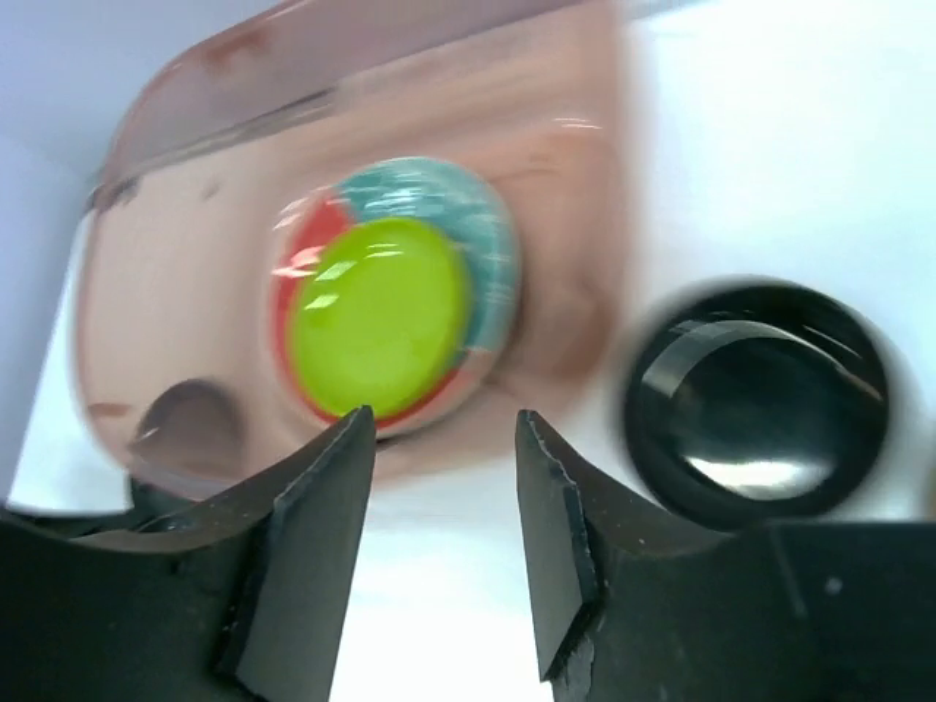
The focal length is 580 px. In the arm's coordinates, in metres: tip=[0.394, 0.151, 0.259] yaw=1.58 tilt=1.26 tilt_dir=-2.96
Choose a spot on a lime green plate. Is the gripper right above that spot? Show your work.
Lime green plate: at (378, 321)
Going straight down, the gripper lands at: (645, 498)
Offset right in the picture ≈ -0.155 m
Offset up in the picture ≈ 0.120 m
Picture right, in the arm's axes = (cos(yaw), sin(yaw)) = (cos(1.58), sin(1.58)) = (-0.009, 1.000)
Picture up, in the arm's axes = (-sin(yaw), cos(yaw)) = (-1.000, -0.009)
Move = offset right · picture right + offset up · picture up = -0.155 · (-0.009, 1.000) + 0.120 · (-1.000, -0.009) = (-0.119, -0.156) m
New position = tip + move = (0.394, 0.151) + (-0.119, -0.156) = (0.275, -0.005) m
Length of the move = √((-0.119)² + (-0.156)²) = 0.196 m
Lined up (within 0.02 m)? 0.196 ≥ 0.02, so no
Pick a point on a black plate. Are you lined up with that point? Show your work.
Black plate: at (755, 410)
Going straight down, the gripper lands at: (645, 498)
Offset right in the picture ≈ 0.068 m
Offset up in the picture ≈ 0.046 m
Picture right, in the arm's axes = (cos(yaw), sin(yaw)) = (cos(1.58), sin(1.58)) = (-0.009, 1.000)
Picture up, in the arm's axes = (-sin(yaw), cos(yaw)) = (-1.000, -0.009)
Move = offset right · picture right + offset up · picture up = 0.068 · (-0.009, 1.000) + 0.046 · (-1.000, -0.009) = (-0.047, 0.068) m
New position = tip + move = (0.394, 0.151) + (-0.047, 0.068) = (0.347, 0.219) m
Length of the move = √((-0.047)² + 0.068²) = 0.083 m
Lined up (within 0.02 m)? 0.083 ≥ 0.02, so no
